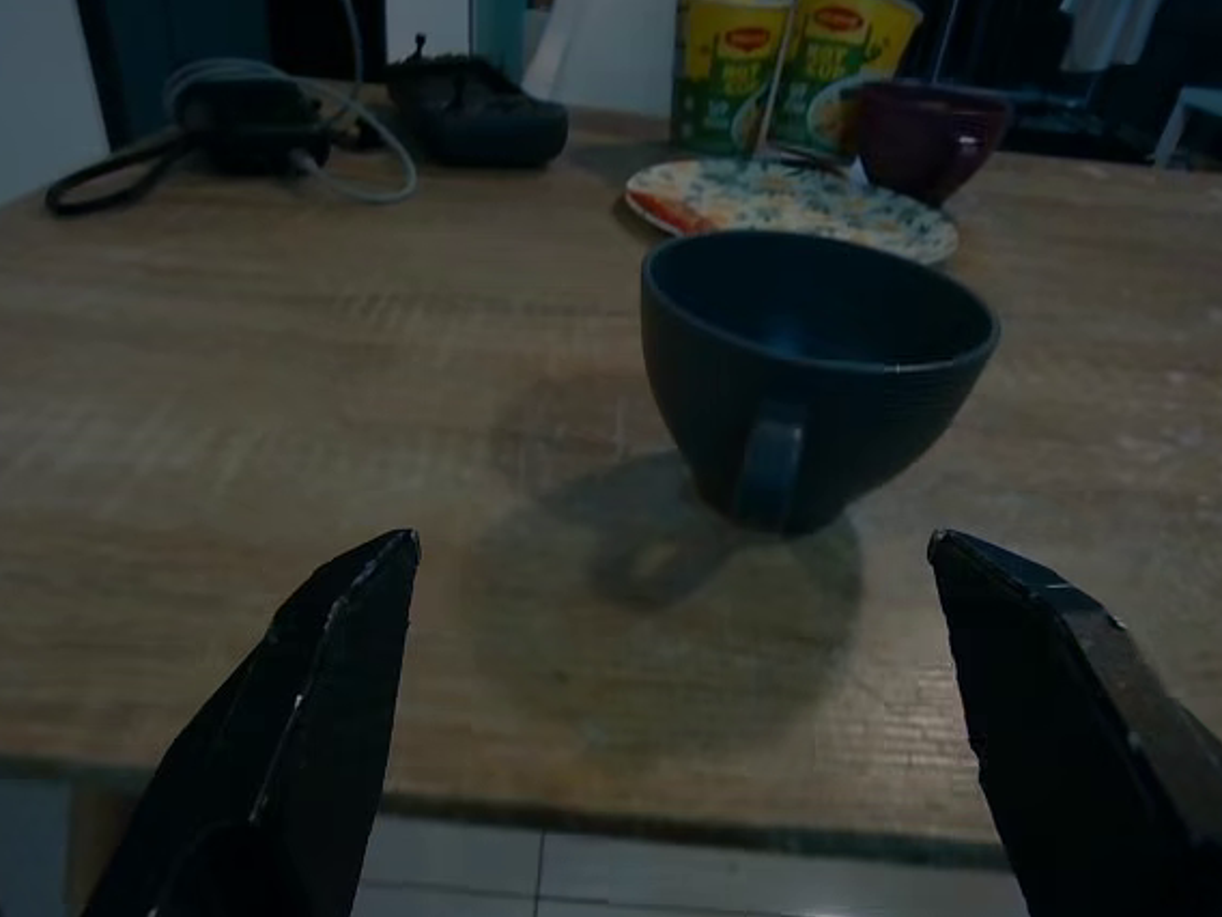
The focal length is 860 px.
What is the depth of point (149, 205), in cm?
45.4
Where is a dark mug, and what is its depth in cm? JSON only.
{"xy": [812, 321], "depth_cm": 28.6}
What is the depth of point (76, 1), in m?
0.599
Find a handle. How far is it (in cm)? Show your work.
Location: (764, 494)
Endpoints: (758, 526), (781, 408)
Size in pixels = sqrt((781 - 758)^2 + (526 - 408)^2) = 120 px
Real size ≈ 2.8 cm
Depth = focal length * real size / size in pixels = 860 * 2.8 / 120 = 20.1 cm
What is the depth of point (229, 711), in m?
0.071
